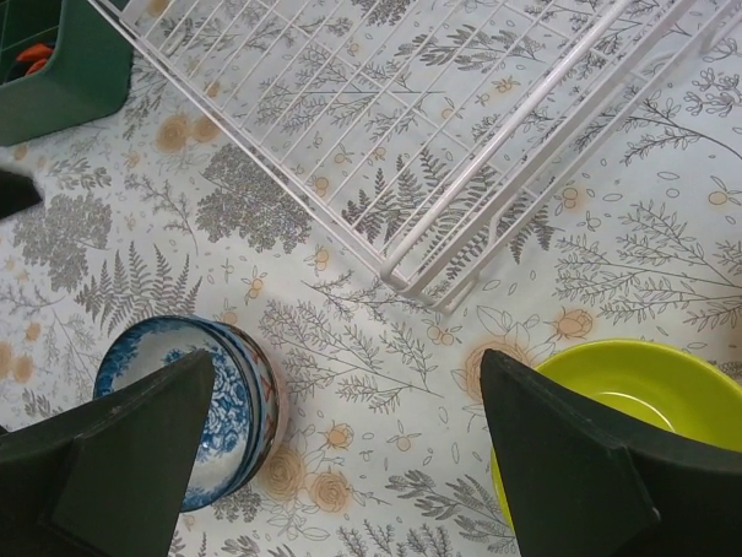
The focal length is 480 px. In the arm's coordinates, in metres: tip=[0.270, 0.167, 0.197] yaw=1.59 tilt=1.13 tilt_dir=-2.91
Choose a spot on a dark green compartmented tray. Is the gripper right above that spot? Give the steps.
Dark green compartmented tray: pixel (81, 86)
Spot straight below the gripper: (461, 386)
Offset right in the image ≈ -0.331 m
Offset up in the image ≈ 0.278 m
Image right, in the arm's axes = (cos(yaw), sin(yaw)) = (cos(1.59), sin(1.59)) = (-0.019, 1.000)
Image up, in the arm's axes = (-sin(yaw), cos(yaw)) = (-1.000, -0.019)
Move = offset right · image right + offset up · image up = -0.331 · (-0.019, 1.000) + 0.278 · (-1.000, -0.019) = (-0.272, -0.336) m
Goal = tip + move = (0.270, 0.167) + (-0.272, -0.336) = (-0.002, -0.169) m
Distance to move = √((-0.272)² + (-0.336)²) = 0.432 m
Lined up (within 0.02 m)? 0.432 ≥ 0.02, so no
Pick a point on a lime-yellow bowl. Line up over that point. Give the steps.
Lime-yellow bowl: pixel (656, 383)
Spot straight below the gripper: (461, 386)
Offset right in the image ≈ 0.103 m
Offset up in the image ≈ -0.002 m
Image right, in the arm's axes = (cos(yaw), sin(yaw)) = (cos(1.59), sin(1.59)) = (-0.019, 1.000)
Image up, in the arm's axes = (-sin(yaw), cos(yaw)) = (-1.000, -0.019)
Move = offset right · image right + offset up · image up = 0.103 · (-0.019, 1.000) + (-0.002) · (-1.000, -0.019) = (0.000, 0.103) m
Goal = tip + move = (0.270, 0.167) + (0.000, 0.103) = (0.270, 0.270) m
Distance to move = √(0.000² + 0.103²) = 0.103 m
Lined up already (within 0.02 m)? 0.103 ≥ 0.02, so no
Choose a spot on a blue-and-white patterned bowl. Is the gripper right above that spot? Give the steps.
Blue-and-white patterned bowl: pixel (155, 342)
Spot straight below the gripper: (461, 386)
Offset right in the image ≈ -0.185 m
Offset up in the image ≈ 0.027 m
Image right, in the arm's axes = (cos(yaw), sin(yaw)) = (cos(1.59), sin(1.59)) = (-0.019, 1.000)
Image up, in the arm's axes = (-sin(yaw), cos(yaw)) = (-1.000, -0.019)
Move = offset right · image right + offset up · image up = -0.185 · (-0.019, 1.000) + 0.027 · (-1.000, -0.019) = (-0.023, -0.186) m
Goal = tip + move = (0.270, 0.167) + (-0.023, -0.186) = (0.247, -0.019) m
Distance to move = √((-0.023)² + (-0.186)²) = 0.187 m
Lined up (within 0.02 m)? 0.187 ≥ 0.02, so no
